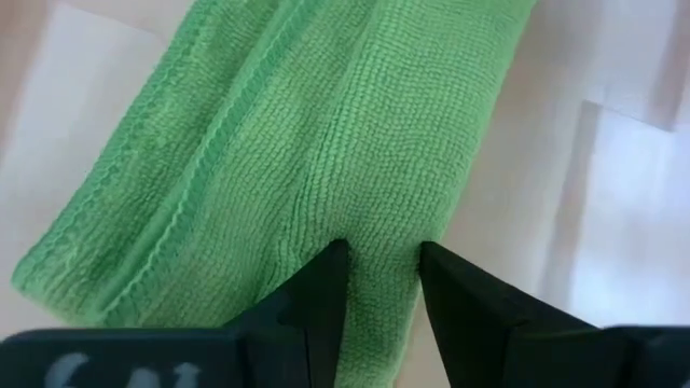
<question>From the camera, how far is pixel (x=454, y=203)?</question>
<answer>10.9 centimeters or so.</answer>
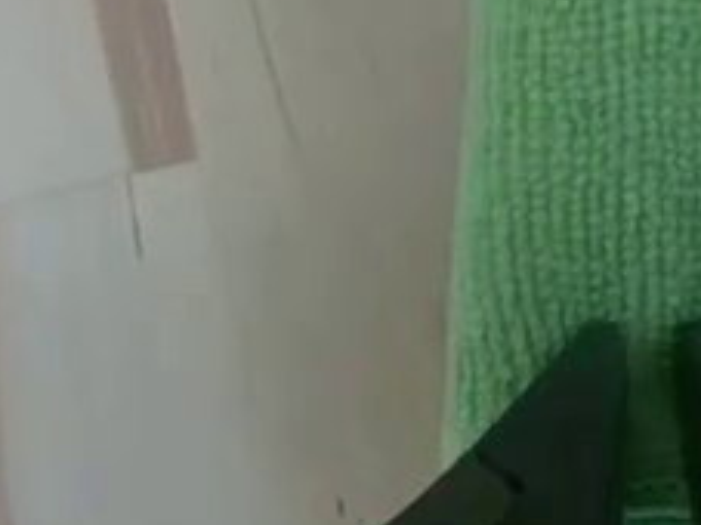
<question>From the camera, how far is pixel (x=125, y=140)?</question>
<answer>12.4 centimeters or so.</answer>
